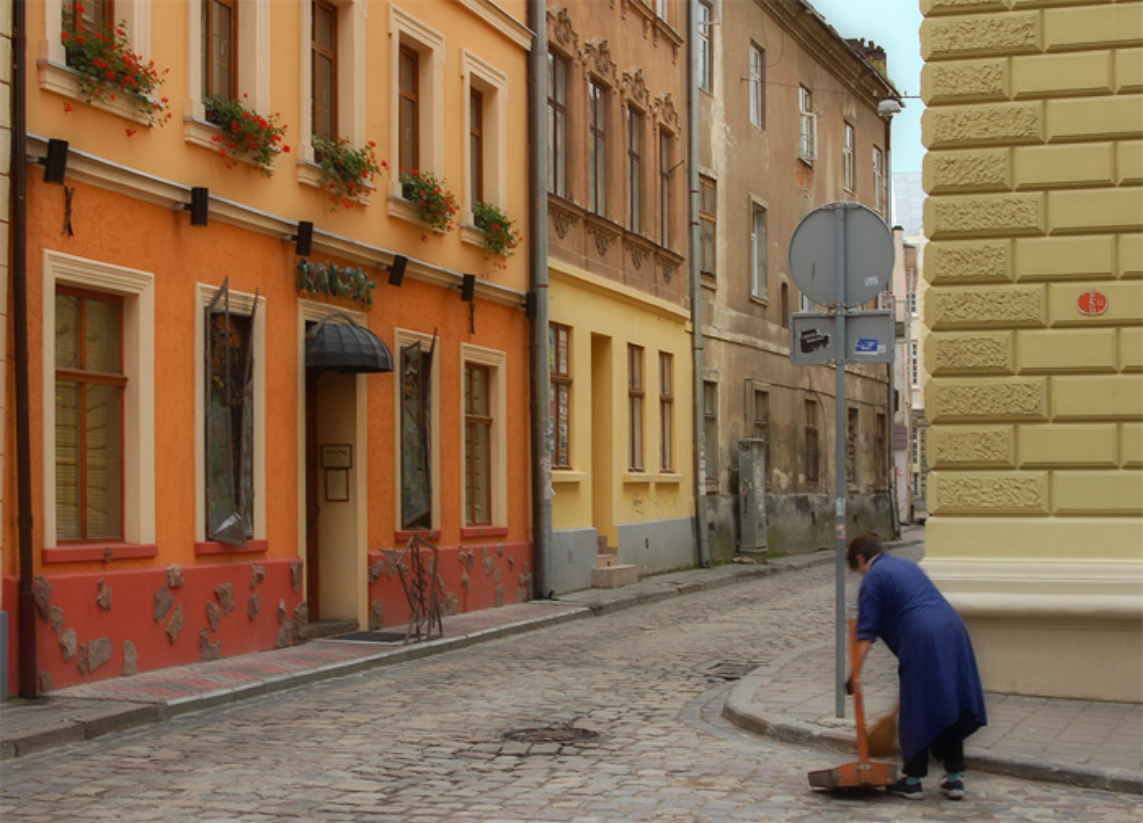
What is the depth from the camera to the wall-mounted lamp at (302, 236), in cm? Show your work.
Edges: (304, 220), (302, 256)
Physical size across the view ≈ 33.2 cm
Apparent size = sqrt((304 - 302)^2 + (256 - 220)^2) = 36 px
Focal length ≈ 1660 px
Distance = focal length * physical size / apparent size = 1660 * 33.2 / 36 = 1530.9 cm
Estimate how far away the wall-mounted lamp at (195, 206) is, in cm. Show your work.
Edges: (198, 186), (196, 226)
Physical size across the view ≈ 32.7 cm
Apparent size = sqrt((198 - 196)^2 + (226 - 186)^2) = 40 px
Distance = focal length * physical size / apparent size = 1660 * 32.7 / 40 = 1357.1 cm
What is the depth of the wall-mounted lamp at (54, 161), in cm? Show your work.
Edges: (56, 138), (50, 184)
Physical size across the view ≈ 32.2 cm
Apparent size = sqrt((56 - 50)^2 + (184 - 138)^2) = 46 px
Distance = focal length * physical size / apparent size = 1660 * 32.2 / 46 = 1162.0 cm
